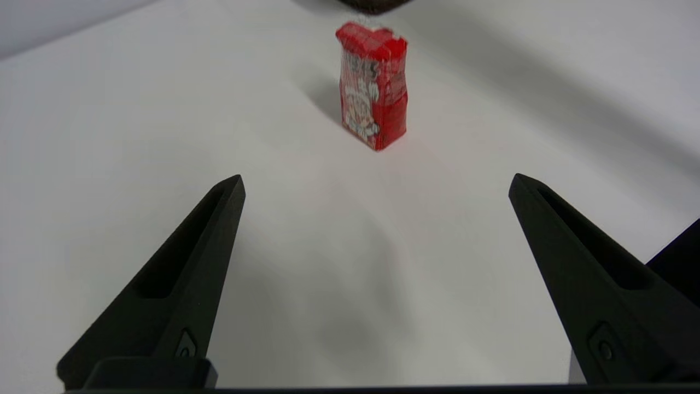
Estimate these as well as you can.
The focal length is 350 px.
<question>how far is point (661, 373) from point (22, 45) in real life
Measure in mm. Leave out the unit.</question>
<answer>634</answer>
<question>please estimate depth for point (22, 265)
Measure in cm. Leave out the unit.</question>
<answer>26.3</answer>
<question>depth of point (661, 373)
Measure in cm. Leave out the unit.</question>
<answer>6.2</answer>
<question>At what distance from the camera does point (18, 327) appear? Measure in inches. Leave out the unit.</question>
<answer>9.3</answer>
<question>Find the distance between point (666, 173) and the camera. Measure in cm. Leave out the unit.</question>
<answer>24.9</answer>
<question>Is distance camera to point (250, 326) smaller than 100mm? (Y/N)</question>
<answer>N.</answer>
